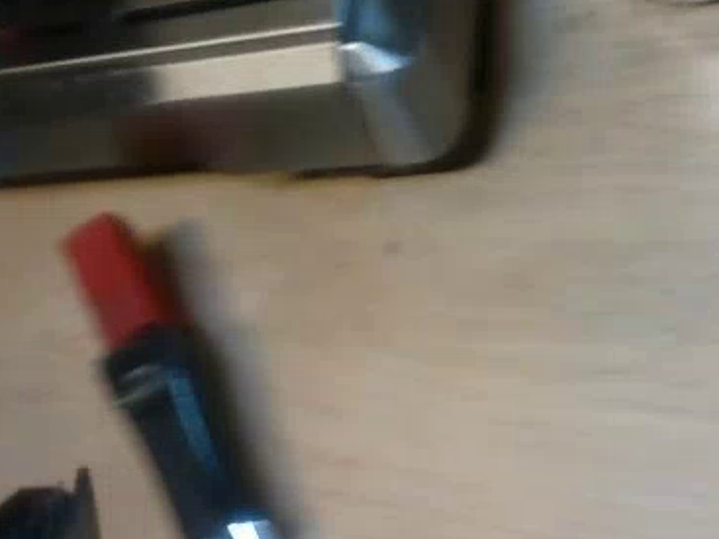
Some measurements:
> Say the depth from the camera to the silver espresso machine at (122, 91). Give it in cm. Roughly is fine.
37cm
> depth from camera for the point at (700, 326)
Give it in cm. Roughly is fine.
32cm
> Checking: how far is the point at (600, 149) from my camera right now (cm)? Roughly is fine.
35cm
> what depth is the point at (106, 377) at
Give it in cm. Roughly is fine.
37cm
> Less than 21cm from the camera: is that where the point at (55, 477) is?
no
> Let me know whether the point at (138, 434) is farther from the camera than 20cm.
yes
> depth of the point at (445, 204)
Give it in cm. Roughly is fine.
37cm
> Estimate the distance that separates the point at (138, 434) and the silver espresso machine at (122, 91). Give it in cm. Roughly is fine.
10cm
